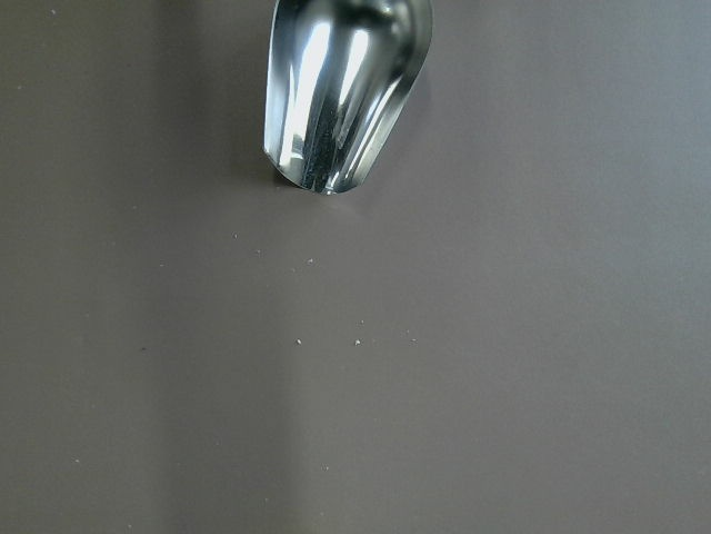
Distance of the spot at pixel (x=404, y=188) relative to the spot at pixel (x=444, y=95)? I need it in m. 0.068 m
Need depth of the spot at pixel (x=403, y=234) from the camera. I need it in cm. 34.8 cm
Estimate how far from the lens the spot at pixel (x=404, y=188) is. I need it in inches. 13.7 in
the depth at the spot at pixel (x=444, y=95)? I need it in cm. 34.7 cm
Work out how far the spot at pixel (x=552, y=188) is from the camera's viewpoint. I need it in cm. 34.6 cm
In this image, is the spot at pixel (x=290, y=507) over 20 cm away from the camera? yes
